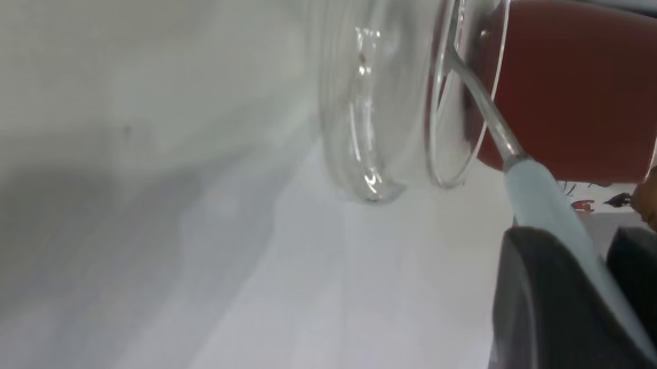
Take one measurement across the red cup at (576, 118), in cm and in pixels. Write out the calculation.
Real size: about 8.4 cm
Edge pixels: (566, 180), (595, 7)
Size in pixels = sqrt((595 - 566)^2 + (180 - 7)^2) = 175 px
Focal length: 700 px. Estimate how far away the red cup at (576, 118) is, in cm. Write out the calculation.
Depth = focal length * real size / size in pixels = 700 * 8.4 / 175 = 33.6 cm
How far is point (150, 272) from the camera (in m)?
0.119
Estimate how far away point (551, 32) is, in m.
0.327
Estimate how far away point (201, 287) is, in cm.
13.7
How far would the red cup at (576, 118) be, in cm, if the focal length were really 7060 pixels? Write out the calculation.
Depth = focal length * real size / size in pixels = 7060 * 8.4 / 175 = 338.9 cm
